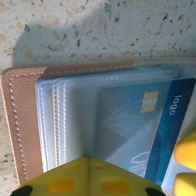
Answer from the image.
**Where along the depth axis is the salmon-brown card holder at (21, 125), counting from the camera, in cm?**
7.7 cm

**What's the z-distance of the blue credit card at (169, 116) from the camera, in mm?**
106 mm

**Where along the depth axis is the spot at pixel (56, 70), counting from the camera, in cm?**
7.5 cm

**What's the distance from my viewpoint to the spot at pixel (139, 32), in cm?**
8.5 cm

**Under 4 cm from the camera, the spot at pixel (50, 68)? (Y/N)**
N

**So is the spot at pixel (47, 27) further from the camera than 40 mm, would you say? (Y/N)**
Y

